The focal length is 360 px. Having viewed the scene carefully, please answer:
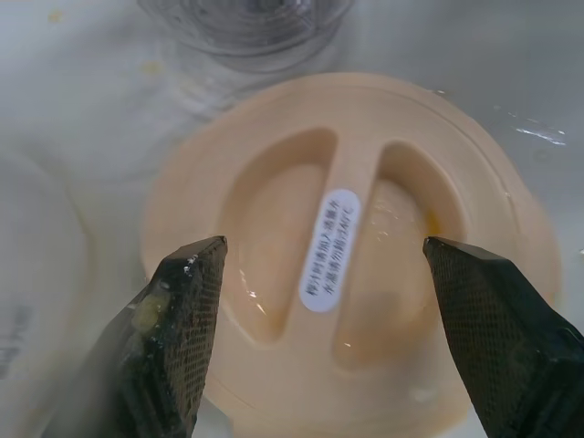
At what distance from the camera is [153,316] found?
0.204 ft

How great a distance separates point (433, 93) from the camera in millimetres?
132

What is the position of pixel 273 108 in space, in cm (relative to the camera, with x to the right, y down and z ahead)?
(-0.7, -4.3, 13.8)

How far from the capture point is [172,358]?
62 millimetres

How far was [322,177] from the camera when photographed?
0.129 m

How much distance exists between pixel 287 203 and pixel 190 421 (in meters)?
0.077

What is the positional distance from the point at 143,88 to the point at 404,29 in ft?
0.401

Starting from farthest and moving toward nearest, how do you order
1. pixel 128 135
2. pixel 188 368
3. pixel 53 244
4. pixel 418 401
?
pixel 128 135 > pixel 53 244 > pixel 418 401 > pixel 188 368

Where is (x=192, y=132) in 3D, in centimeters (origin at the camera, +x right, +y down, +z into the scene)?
(-4.4, -3.8, 15.8)

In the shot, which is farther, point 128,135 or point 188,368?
point 128,135

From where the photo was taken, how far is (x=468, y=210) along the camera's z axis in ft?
0.379

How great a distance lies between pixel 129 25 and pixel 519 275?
19.9cm

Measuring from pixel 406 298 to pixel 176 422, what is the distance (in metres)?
0.079

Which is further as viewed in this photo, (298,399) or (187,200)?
(187,200)

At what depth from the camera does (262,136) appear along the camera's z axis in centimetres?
13.4

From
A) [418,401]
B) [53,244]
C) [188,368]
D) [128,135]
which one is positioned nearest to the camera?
[188,368]

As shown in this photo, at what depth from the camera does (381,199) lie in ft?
0.406

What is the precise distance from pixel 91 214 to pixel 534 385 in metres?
0.162

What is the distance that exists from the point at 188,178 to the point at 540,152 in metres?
0.133

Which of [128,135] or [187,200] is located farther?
[128,135]

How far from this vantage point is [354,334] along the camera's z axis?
0.367 feet

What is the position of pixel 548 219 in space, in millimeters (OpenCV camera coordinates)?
(92, 0, 127)

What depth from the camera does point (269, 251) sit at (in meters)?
0.126
